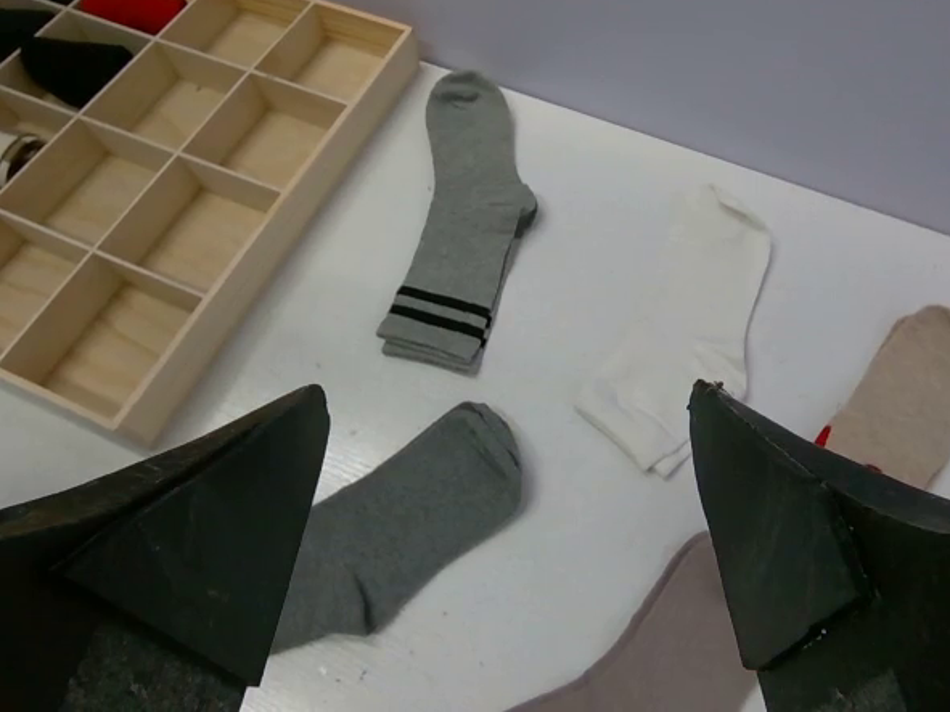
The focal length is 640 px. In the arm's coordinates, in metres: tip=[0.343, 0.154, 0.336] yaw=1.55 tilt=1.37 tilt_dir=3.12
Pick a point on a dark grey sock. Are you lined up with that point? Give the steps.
Dark grey sock: at (438, 322)
Where the gripper would land if lowered vertically: (524, 573)
Gap right in the image ≈ -0.071 m
Gap up in the image ≈ 0.189 m
Image right, in the arm's axes = (cos(yaw), sin(yaw)) = (cos(1.55), sin(1.55)) = (0.021, 1.000)
Image up, in the arm's axes = (-sin(yaw), cos(yaw)) = (-1.000, 0.021)
Move = gap right · image right + gap up · image up = -0.071 · (0.021, 1.000) + 0.189 · (-1.000, 0.021) = (-0.190, -0.067) m
Target = tip + move = (0.343, 0.154) + (-0.190, -0.067) = (0.153, 0.087) m
Length of the move = √((-0.190)² + (-0.067)²) = 0.201 m
Lined up (within 0.02 m)? 0.201 ≥ 0.02, so no
